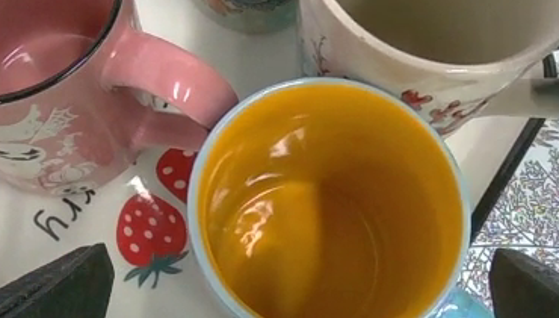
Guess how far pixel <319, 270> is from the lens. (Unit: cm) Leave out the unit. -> 29
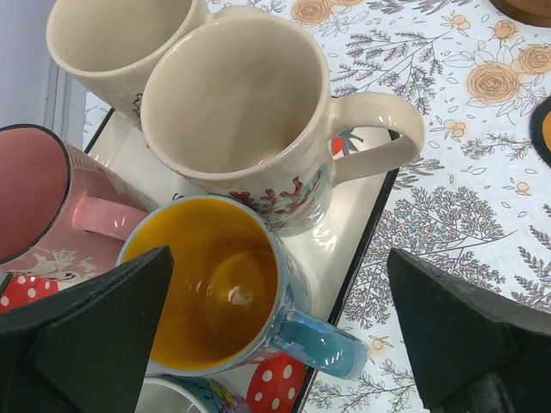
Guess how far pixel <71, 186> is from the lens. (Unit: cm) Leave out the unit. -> 20
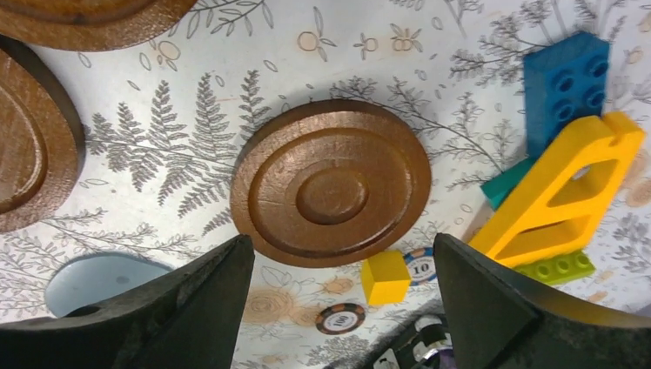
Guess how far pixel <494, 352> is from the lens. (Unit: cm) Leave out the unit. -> 9
